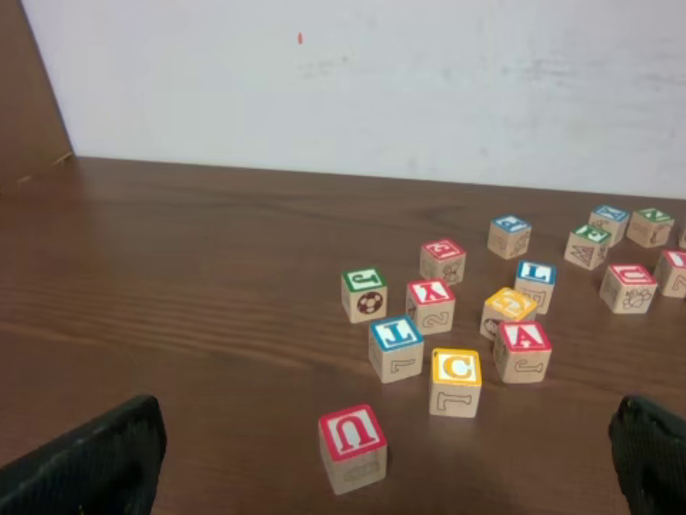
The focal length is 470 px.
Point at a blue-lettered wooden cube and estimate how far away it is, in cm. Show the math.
Location: (510, 229)
Opposite edges: (504, 258), (513, 216)
Apparent size = √((513 - 504)² + (258 - 216)²) = 43 px
Actual size ≈ 4.3 cm
Distance from the camera = focal length · actual size / apparent size = 470 · 4.3 / 43 = 47.0 cm
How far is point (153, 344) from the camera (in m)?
0.343
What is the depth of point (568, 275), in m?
0.433
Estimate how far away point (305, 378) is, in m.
0.319
